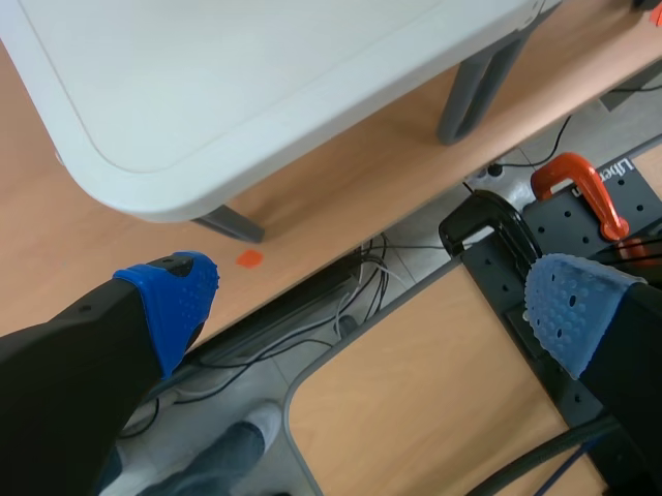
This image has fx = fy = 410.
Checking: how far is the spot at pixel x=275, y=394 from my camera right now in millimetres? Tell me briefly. 1138 mm.
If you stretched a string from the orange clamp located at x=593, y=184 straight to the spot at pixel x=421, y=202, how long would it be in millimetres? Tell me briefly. Just about 162 mm.
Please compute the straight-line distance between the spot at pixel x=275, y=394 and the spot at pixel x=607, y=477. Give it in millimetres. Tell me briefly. Just about 885 mm.
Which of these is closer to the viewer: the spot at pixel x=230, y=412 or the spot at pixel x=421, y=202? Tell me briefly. Looks like the spot at pixel x=421, y=202.
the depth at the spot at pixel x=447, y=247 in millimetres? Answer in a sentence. It's about 556 mm away.
